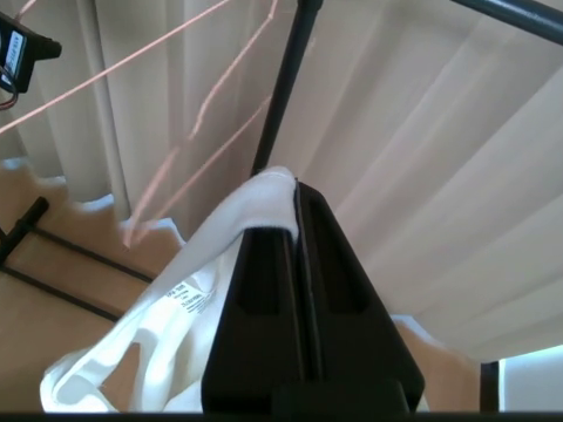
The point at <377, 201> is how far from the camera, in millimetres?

Looks like 884 millimetres.

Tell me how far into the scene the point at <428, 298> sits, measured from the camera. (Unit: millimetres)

Around 1140 millimetres.

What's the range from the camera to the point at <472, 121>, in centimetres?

About 64.0 centimetres.

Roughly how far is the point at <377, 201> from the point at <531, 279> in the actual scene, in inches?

It's about 15.8 inches.

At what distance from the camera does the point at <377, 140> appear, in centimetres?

It's about 74.6 centimetres away.

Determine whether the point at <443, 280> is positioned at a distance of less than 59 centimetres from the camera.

No.

